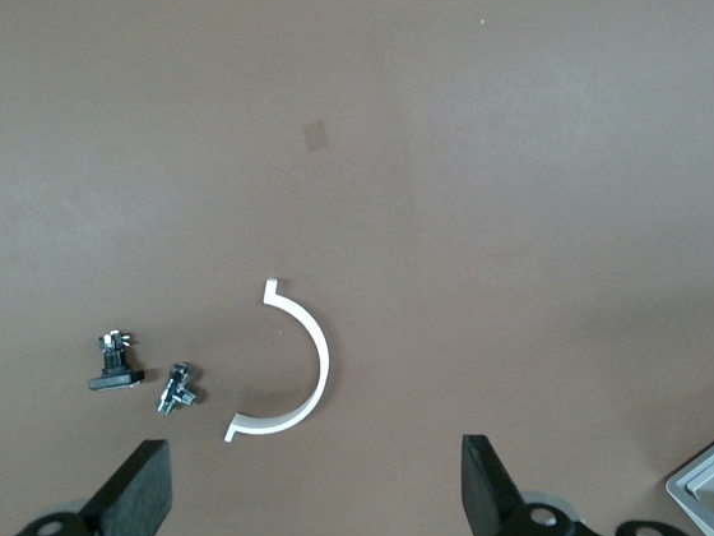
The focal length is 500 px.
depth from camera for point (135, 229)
55.6 centimetres
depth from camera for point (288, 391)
57.5 centimetres
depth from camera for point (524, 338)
56.0 centimetres
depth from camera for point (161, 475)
14.6 centimetres
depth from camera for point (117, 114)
54.0 centimetres
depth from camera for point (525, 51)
52.2 centimetres
